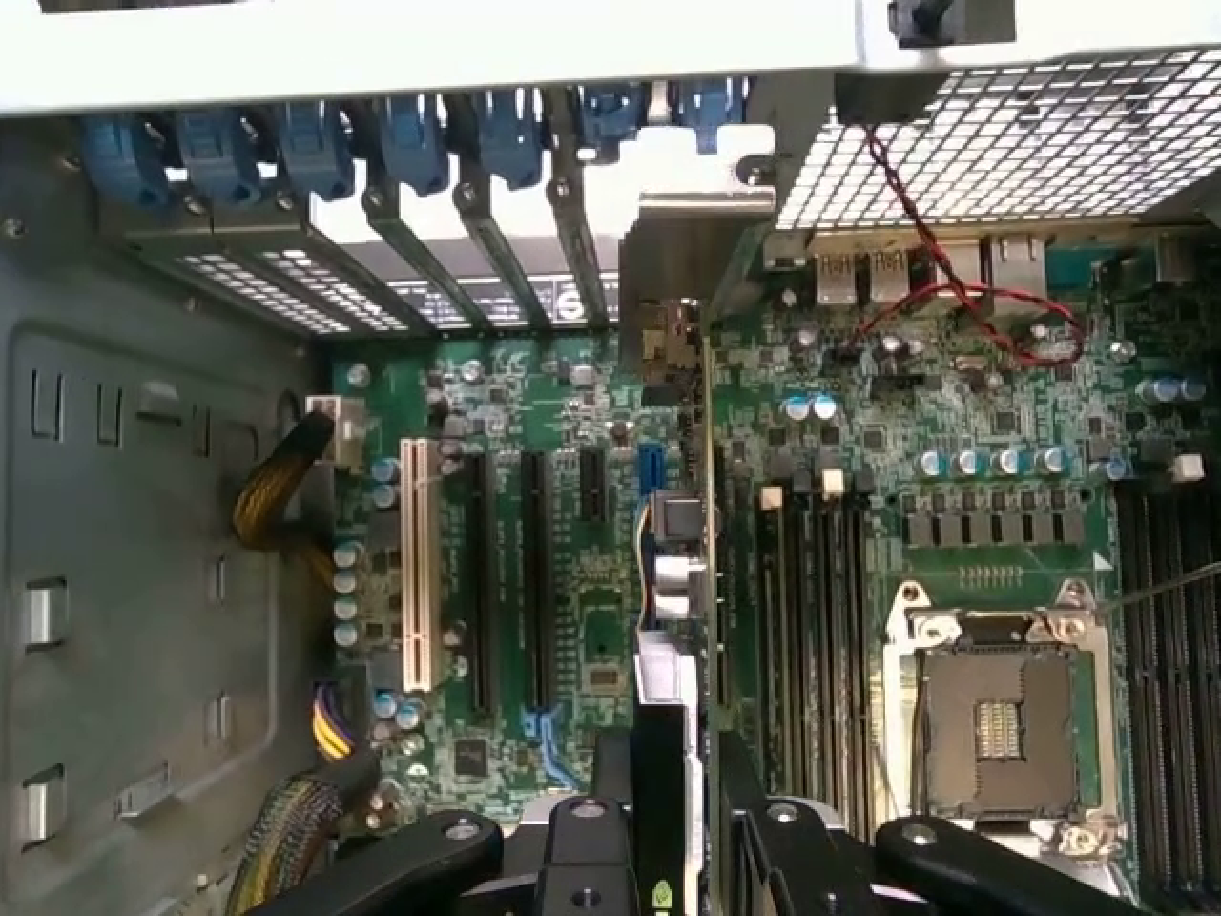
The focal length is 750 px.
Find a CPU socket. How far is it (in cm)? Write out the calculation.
Position in the image: (993, 718)
Endpoints: (882, 720), (1111, 718)
Apparent size = sqrt((1111 - 882)^2 + (720 - 718)^2) = 229 px
Physical size ≈ 7.8 cm
Distance from the camera = focal length * physical size / apparent size = 750 * 7.8 / 229 = 25.5 cm
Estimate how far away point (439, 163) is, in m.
0.153
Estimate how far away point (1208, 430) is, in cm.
25.6
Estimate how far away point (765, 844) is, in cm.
9.9
